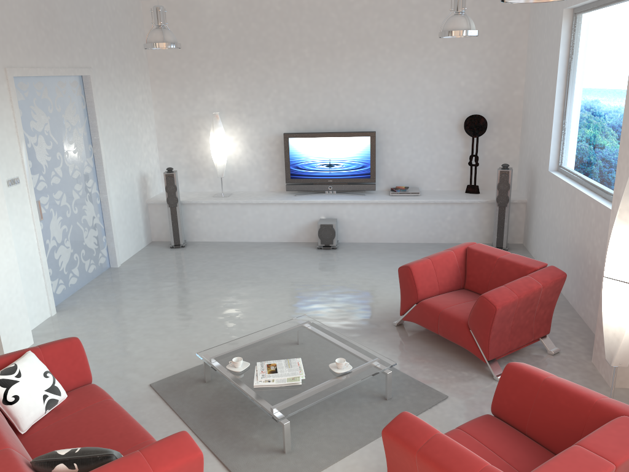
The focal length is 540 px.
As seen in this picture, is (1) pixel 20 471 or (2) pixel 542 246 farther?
(2) pixel 542 246

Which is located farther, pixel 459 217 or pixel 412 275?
pixel 459 217

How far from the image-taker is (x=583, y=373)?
444 cm

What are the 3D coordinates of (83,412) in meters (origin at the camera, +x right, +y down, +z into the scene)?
(-1.47, 1.12, 3.47)

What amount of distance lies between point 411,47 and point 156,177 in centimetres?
431

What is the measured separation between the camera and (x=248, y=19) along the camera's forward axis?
7870mm

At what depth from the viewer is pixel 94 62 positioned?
6707mm

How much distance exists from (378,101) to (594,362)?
188 inches

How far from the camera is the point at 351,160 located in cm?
804

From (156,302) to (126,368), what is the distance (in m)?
1.43

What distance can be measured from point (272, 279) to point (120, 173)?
261 centimetres

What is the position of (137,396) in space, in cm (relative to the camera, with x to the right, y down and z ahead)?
(-140, 127, 432)

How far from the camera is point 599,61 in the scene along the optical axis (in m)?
5.33

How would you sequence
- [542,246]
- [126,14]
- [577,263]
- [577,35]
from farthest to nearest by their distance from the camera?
1. [126,14]
2. [542,246]
3. [577,35]
4. [577,263]

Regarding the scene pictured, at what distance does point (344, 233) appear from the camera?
8004 mm

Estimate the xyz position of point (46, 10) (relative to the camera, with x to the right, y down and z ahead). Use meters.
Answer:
(-2.83, -2.38, 5.76)

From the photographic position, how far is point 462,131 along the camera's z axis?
796 cm

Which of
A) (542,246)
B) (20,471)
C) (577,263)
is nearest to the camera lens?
(20,471)

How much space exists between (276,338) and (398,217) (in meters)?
3.79

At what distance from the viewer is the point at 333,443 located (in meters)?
3.69

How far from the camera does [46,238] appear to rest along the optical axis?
19.5 ft

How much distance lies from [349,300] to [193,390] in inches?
85.8

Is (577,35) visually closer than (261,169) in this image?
Yes
